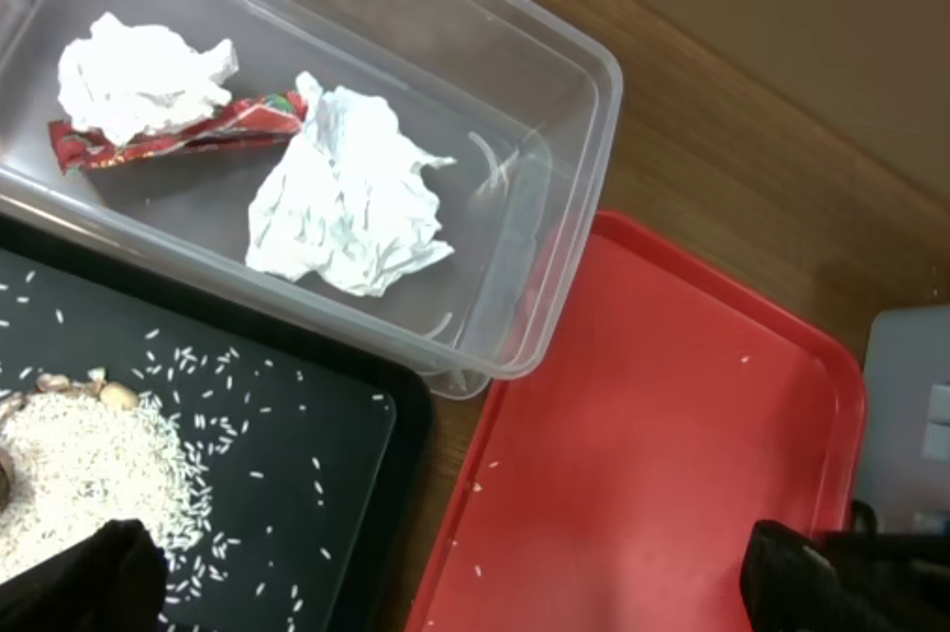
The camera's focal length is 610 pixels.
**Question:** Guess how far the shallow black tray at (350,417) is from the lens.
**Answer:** about 347 mm

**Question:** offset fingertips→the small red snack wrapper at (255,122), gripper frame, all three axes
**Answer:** 106 mm left, 34 mm up, 271 mm forward

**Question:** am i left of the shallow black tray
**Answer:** no

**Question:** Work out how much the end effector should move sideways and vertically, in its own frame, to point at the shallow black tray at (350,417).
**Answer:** 58 mm left, 121 mm down

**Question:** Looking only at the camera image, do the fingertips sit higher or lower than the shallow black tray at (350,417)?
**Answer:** lower

